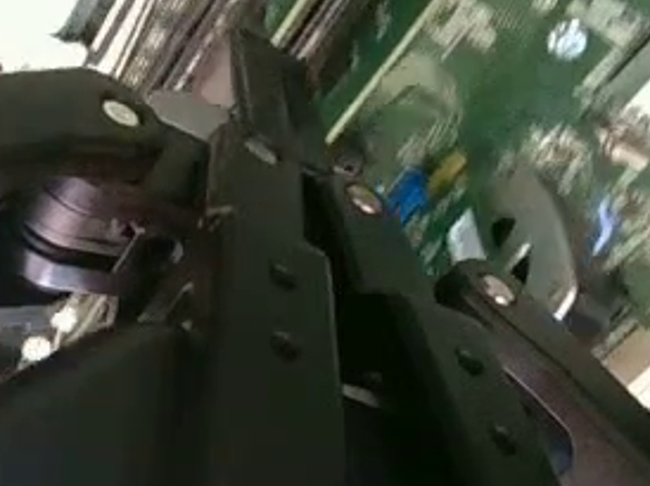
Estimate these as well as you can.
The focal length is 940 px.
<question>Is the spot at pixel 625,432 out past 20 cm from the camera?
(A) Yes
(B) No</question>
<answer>(B) No</answer>
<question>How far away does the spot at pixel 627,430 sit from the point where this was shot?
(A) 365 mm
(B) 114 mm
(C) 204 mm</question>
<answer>(B) 114 mm</answer>
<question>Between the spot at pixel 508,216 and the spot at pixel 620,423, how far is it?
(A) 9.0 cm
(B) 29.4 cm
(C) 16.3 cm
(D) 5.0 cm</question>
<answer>(A) 9.0 cm</answer>
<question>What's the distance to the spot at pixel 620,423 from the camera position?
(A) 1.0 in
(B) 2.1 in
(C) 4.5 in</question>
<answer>(C) 4.5 in</answer>
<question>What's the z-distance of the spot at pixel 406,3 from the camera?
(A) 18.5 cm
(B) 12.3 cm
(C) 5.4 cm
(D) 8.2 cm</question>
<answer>(A) 18.5 cm</answer>
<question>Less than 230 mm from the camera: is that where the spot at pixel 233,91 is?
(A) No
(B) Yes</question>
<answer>(B) Yes</answer>
